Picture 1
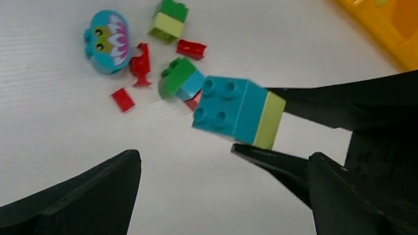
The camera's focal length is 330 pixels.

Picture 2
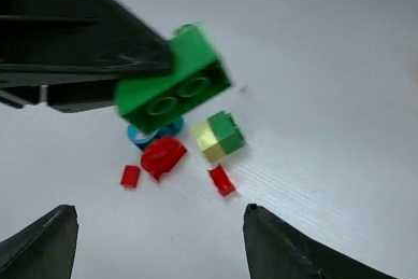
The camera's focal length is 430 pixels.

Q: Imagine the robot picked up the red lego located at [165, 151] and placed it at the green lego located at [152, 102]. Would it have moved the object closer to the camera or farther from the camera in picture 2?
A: closer
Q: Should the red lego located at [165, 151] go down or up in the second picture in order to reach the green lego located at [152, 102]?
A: up
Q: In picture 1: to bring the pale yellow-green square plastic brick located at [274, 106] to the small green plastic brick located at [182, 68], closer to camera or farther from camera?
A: farther
